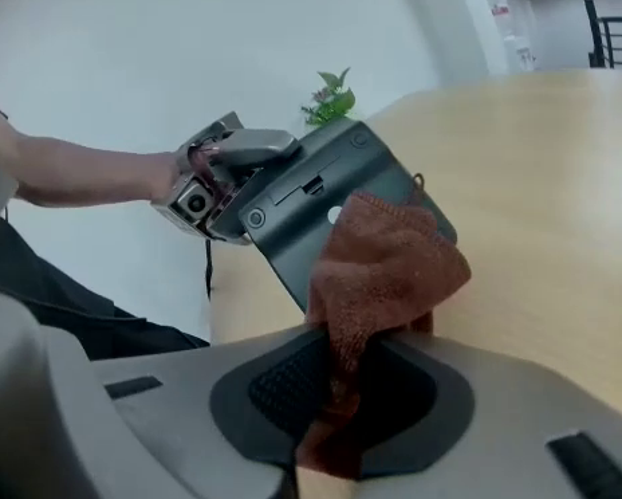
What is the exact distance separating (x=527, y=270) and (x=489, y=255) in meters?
0.032

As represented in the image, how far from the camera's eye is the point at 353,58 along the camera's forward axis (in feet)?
1.954

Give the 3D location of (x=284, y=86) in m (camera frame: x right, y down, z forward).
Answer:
(-0.112, -0.550, 0.568)

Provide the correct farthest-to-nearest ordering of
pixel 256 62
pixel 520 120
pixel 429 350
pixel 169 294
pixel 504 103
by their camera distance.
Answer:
pixel 169 294 → pixel 256 62 → pixel 504 103 → pixel 520 120 → pixel 429 350

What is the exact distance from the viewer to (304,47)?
0.528 meters

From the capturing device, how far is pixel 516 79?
0.850ft

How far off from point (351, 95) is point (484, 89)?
16.17 inches

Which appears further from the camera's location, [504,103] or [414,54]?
[414,54]

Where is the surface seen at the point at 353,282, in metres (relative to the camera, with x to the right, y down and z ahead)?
(0.020, 0.016, 0.095)

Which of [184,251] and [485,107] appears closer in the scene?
[485,107]

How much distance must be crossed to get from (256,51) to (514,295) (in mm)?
855

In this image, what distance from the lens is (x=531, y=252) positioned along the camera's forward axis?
0.320 feet

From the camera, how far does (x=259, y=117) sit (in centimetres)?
58.5

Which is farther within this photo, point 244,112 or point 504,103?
point 244,112

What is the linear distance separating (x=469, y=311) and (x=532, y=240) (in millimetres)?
80

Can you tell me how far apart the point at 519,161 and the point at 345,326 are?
0.267 metres

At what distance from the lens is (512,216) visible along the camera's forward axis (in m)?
0.123

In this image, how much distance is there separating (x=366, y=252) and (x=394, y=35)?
1.200 m

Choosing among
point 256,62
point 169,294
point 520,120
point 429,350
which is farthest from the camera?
point 169,294

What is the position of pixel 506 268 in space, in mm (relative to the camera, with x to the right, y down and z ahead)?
(140, 20, 107)

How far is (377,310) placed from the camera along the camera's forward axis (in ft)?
0.290

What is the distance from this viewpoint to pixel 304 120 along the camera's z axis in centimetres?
56.9

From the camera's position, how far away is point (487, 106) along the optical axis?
26.1 cm
